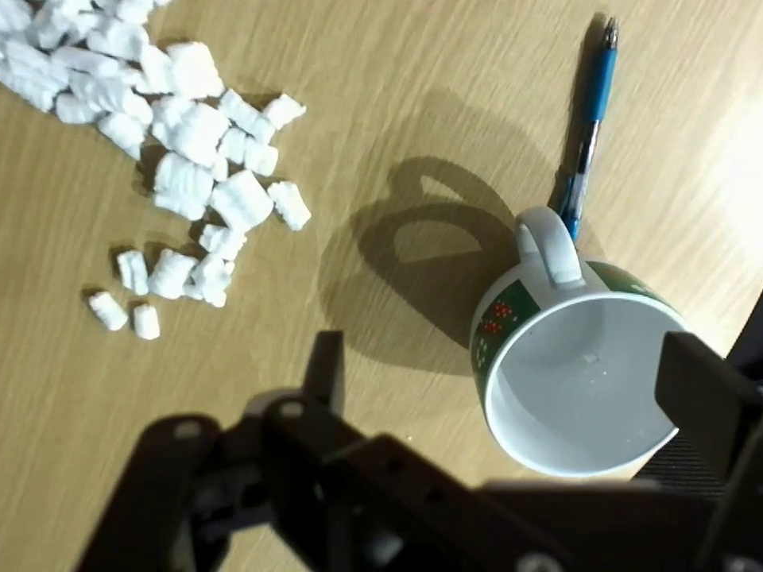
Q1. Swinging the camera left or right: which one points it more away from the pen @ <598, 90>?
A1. left

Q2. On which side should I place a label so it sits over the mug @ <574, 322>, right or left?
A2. right

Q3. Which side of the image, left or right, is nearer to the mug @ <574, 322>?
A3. right

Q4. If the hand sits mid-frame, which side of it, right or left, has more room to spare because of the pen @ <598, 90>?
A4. left

